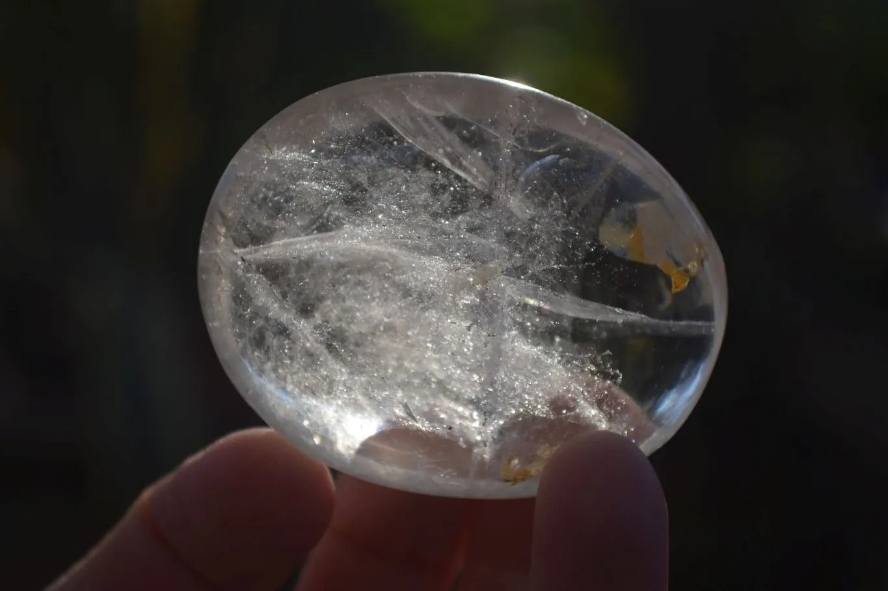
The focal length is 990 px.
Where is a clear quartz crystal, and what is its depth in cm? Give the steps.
Pixel: (458, 284)
Endpoints: (202, 248), (725, 319)
Size in the image = √((725 − 202)² + (319 − 248)²) = 528 px
True size ≈ 6.5 cm
Depth = focal length × true size ÷ size in the image = 990 × 6.5 ÷ 528 = 12.2 cm
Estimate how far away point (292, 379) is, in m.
0.124
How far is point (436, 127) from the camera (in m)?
0.122
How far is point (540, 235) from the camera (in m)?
0.121
